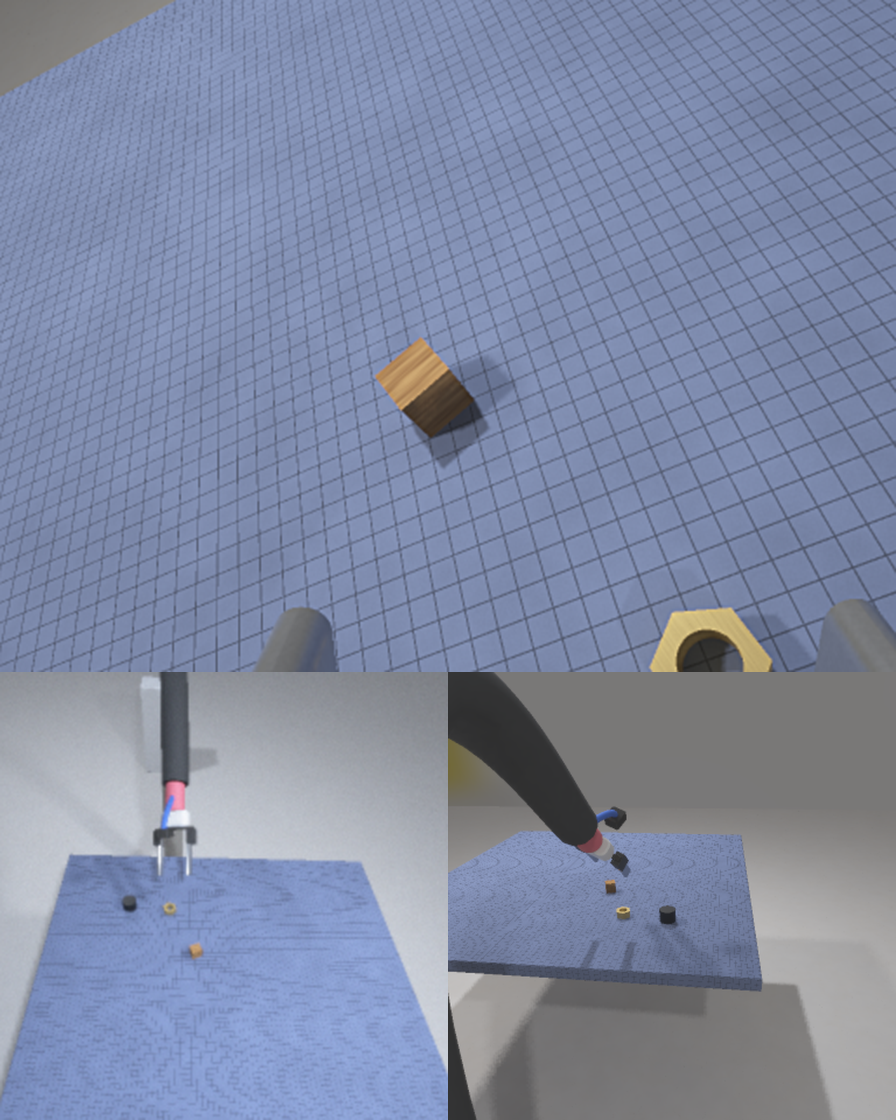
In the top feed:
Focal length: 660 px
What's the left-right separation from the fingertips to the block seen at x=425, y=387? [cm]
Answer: 5 cm left
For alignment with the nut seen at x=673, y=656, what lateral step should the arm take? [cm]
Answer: 4 cm right
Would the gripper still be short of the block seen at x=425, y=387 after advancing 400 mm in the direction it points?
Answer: no
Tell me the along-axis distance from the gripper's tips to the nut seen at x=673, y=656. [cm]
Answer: 8 cm
